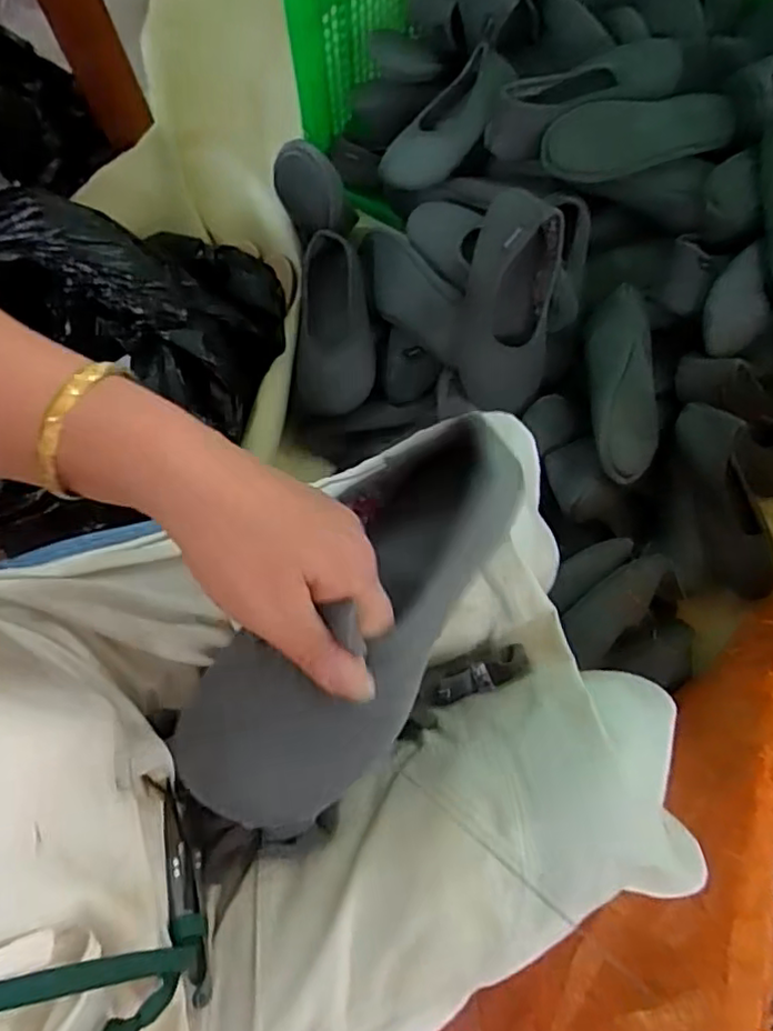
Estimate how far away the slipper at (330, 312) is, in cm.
83.1
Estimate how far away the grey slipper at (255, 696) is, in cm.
32.7
